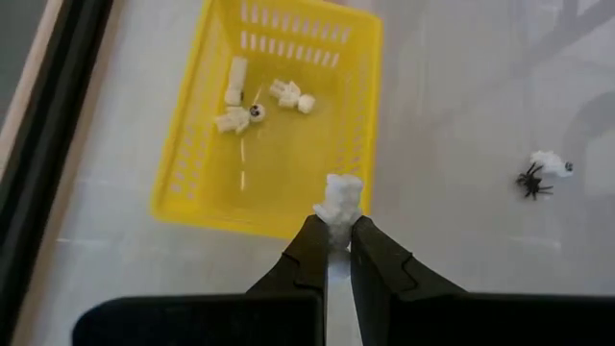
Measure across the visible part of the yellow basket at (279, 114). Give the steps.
Physical span: about 11.4 cm
Edges: (177, 107), (376, 126)
Apparent span = sqrt((376 - 177)^2 + (126 - 107)^2) = 200 px
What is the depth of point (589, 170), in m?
0.276
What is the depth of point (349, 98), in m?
0.227
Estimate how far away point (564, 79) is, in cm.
29.6
